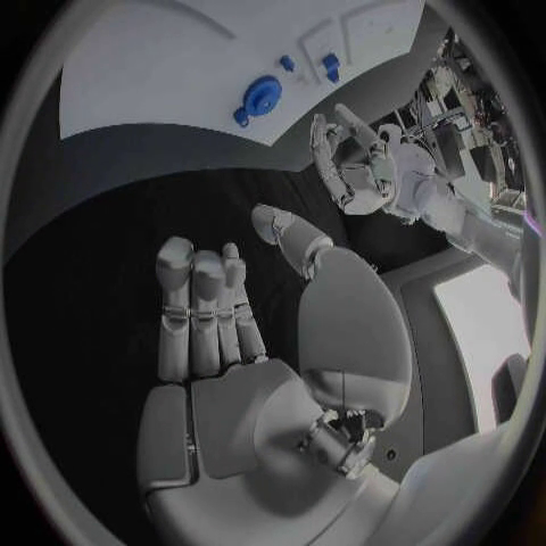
Tell me which of pixel (200, 126) and pixel (329, 113) is more distant from the lens.

pixel (329, 113)

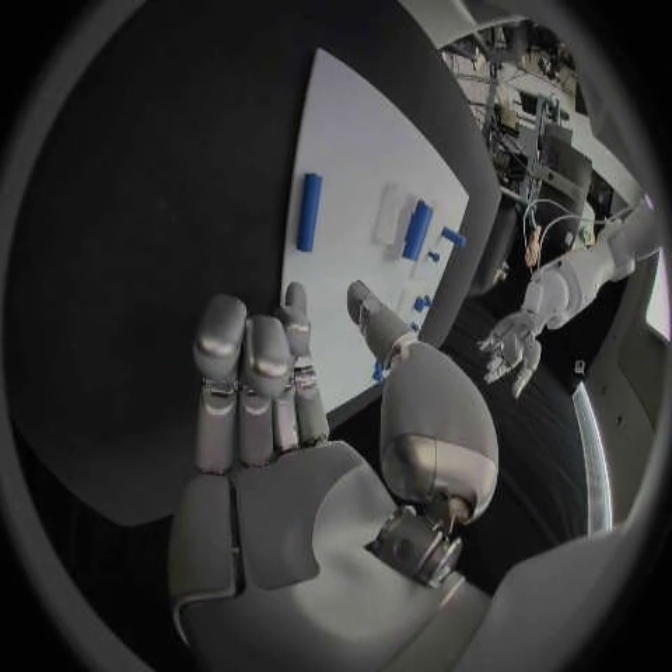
Tell me which of pixel (234, 251) and pixel (275, 293) is more distant from the lens.

pixel (275, 293)

